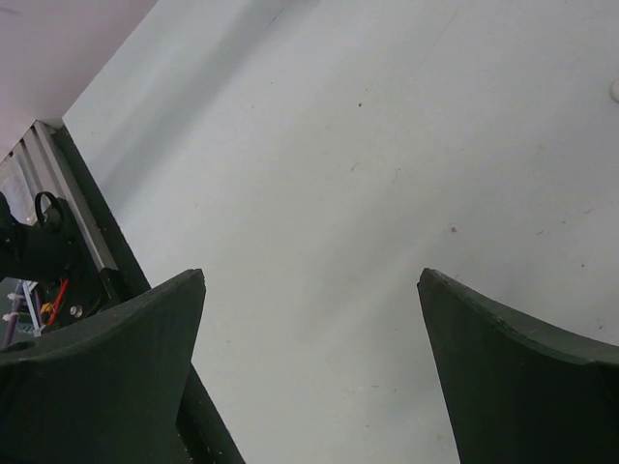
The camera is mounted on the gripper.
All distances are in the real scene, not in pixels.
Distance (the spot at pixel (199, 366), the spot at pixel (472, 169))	29.2 cm.
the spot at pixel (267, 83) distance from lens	42.2 cm.
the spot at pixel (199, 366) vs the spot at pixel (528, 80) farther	The spot at pixel (199, 366).
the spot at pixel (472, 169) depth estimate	29.4 cm.
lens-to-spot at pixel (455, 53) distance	33.2 cm.
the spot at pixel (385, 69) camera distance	35.9 cm.
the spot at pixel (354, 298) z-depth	30.3 cm.
